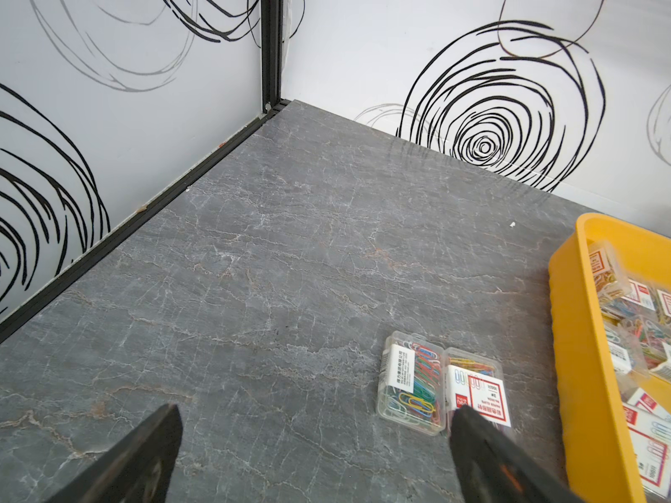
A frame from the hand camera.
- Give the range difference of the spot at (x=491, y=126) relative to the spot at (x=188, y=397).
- 31.2 centimetres
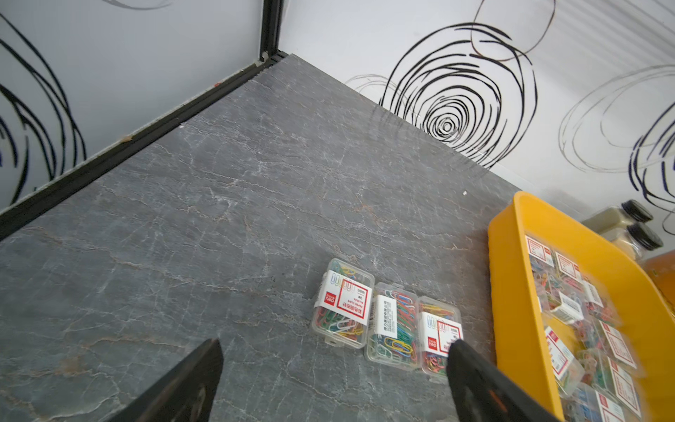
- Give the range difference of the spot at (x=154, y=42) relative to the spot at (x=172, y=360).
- 12.3 centimetres
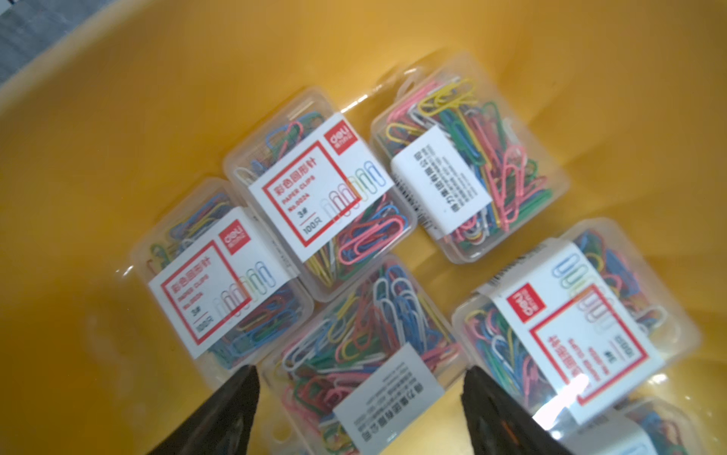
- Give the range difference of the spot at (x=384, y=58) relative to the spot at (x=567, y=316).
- 2.0 centimetres
